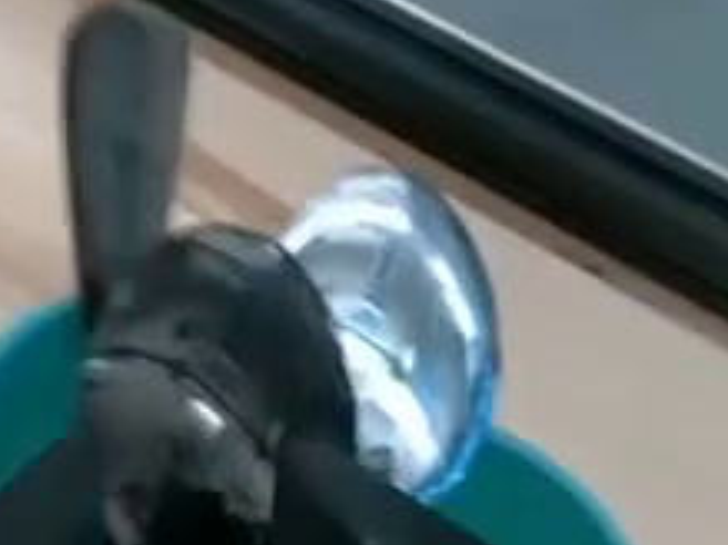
1. Which is the more faraway one, the spot at (257,390) or the spot at (653,310)?
The spot at (653,310).
2. Which is the more faraway one, the spot at (659,187) or the spot at (137,490)?
The spot at (659,187).
3. Which is the more faraway one, the spot at (566,151) or the spot at (543,24)?
The spot at (543,24).
4. Work out how far the spot at (676,337) is from the camera's viewpoint. Round it.
11 in.
